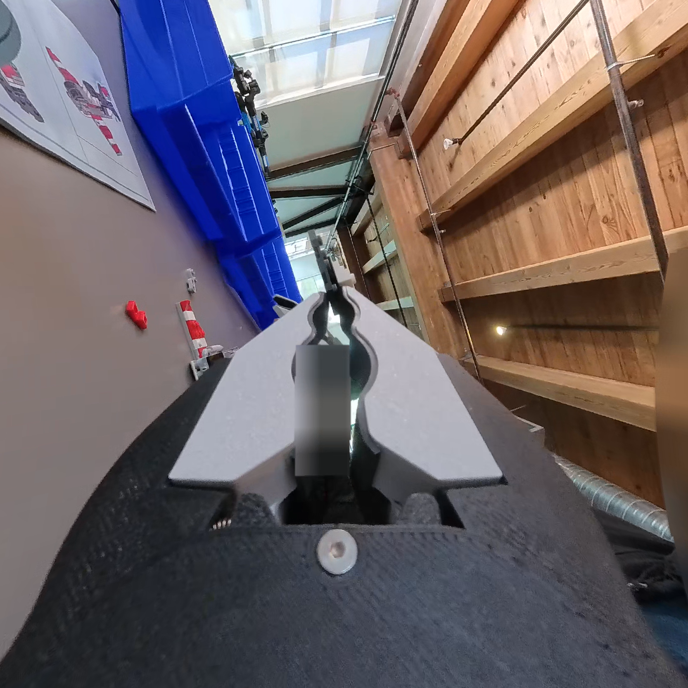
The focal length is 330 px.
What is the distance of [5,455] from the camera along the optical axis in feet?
0.310

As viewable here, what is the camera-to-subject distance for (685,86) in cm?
192.9

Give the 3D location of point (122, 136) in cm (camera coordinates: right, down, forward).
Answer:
(-17.9, -16.9, 25.5)

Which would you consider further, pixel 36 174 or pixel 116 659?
pixel 36 174

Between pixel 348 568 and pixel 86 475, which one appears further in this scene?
pixel 86 475

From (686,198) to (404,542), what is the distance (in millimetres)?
3143

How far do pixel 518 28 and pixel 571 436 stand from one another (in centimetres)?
413.0

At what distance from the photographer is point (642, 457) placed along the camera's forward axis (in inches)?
124.71

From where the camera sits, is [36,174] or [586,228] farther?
[586,228]

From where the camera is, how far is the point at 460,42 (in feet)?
10.120

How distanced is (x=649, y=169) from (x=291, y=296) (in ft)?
9.470

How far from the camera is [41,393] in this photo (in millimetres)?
113

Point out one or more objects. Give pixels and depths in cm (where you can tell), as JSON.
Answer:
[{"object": "large window", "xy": [304, 8]}, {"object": "wooden ceiling", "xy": [561, 188], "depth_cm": 293.9}]

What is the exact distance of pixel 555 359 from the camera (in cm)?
377.5

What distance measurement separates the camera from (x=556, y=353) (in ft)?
12.216

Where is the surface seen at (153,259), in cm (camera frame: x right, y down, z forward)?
(-14.6, -6.6, 24.7)

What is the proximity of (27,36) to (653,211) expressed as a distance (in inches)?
100.50

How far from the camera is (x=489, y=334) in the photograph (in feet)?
16.043
